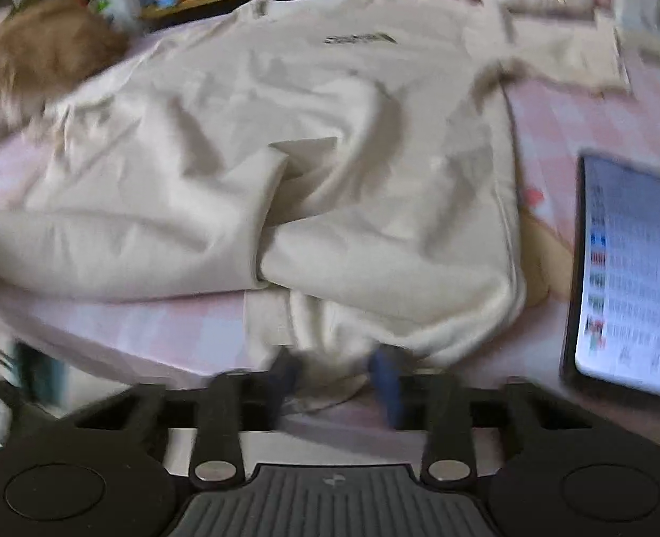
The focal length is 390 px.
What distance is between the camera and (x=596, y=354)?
141 mm

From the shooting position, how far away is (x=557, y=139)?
241 mm

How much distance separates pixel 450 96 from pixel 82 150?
37.3 centimetres

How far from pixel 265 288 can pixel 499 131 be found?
0.193m

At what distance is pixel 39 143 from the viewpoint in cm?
42.7

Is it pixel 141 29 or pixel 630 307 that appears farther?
pixel 141 29

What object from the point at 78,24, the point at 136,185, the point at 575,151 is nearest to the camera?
the point at 575,151

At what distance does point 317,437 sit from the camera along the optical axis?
0.146m

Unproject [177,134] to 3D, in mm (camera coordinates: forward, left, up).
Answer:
(323, 136, 119)

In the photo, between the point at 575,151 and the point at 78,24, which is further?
the point at 78,24

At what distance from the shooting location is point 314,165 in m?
0.256

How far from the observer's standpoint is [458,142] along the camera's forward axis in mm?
247

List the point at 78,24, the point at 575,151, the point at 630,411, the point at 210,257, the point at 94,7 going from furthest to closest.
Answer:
the point at 94,7 → the point at 78,24 → the point at 575,151 → the point at 210,257 → the point at 630,411

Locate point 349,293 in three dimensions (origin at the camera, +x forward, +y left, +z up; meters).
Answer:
(0.180, -0.009, -0.011)

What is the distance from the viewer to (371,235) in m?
0.196

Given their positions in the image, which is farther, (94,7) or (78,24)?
(94,7)

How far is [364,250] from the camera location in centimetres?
18.9

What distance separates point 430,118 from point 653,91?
0.257m

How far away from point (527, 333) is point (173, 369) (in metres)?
0.174

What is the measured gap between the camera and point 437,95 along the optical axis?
286mm

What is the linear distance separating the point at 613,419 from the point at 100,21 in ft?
2.715

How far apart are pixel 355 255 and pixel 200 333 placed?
0.088m

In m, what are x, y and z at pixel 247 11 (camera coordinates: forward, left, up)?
(0.502, 0.125, 0.387)
